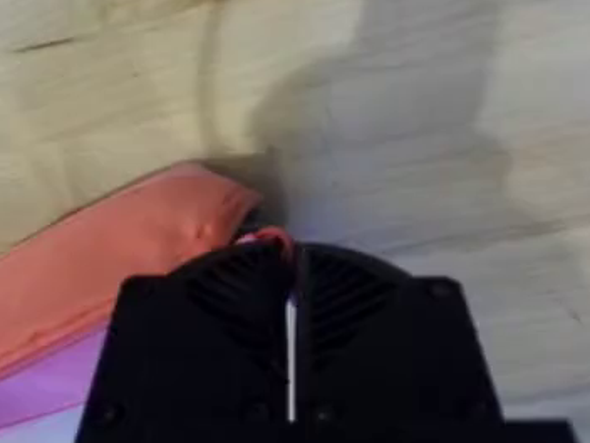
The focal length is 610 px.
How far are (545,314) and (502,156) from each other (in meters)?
0.08

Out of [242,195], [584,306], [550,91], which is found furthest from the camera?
[584,306]

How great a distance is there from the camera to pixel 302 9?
0.896 ft

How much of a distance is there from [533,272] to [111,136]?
21.6 centimetres

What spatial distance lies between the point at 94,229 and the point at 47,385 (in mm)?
69

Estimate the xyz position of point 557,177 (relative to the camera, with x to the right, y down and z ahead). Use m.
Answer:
(0.122, -0.021, 0.288)

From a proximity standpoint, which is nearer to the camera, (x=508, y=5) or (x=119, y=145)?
(x=508, y=5)

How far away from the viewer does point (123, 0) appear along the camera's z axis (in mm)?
277

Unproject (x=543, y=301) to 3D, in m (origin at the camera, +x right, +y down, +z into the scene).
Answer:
(0.122, 0.039, 0.306)

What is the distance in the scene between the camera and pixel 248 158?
0.29 metres

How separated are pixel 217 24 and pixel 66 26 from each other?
2.81 inches

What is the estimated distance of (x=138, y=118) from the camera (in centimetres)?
29.2

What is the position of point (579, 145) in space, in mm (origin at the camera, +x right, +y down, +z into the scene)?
(131, -35, 283)

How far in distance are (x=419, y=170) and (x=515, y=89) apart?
0.06 metres

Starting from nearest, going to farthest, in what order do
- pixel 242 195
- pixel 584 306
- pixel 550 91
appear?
pixel 242 195, pixel 550 91, pixel 584 306

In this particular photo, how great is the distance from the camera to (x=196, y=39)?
0.918ft

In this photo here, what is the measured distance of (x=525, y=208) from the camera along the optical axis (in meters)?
0.29

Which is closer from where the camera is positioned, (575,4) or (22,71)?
(575,4)

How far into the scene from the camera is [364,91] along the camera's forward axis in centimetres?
28.2

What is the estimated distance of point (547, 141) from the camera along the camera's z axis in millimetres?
283

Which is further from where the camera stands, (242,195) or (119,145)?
(119,145)

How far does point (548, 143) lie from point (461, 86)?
49mm

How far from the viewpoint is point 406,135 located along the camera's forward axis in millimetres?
287
